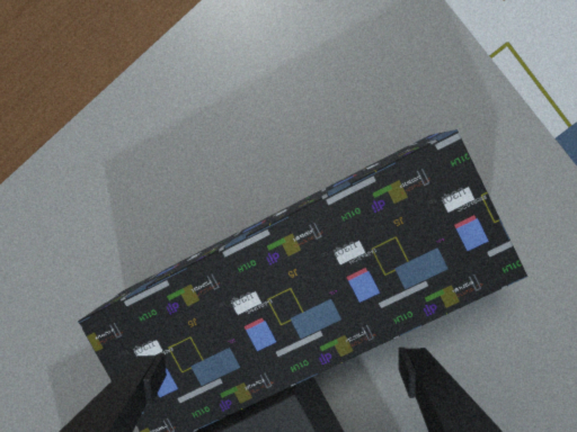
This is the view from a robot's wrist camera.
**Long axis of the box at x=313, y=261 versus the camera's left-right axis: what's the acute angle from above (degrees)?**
27 deg

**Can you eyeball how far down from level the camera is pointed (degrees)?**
82 deg

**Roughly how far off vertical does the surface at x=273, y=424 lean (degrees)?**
90 deg

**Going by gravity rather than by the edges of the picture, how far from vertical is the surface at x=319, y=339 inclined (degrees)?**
90 deg

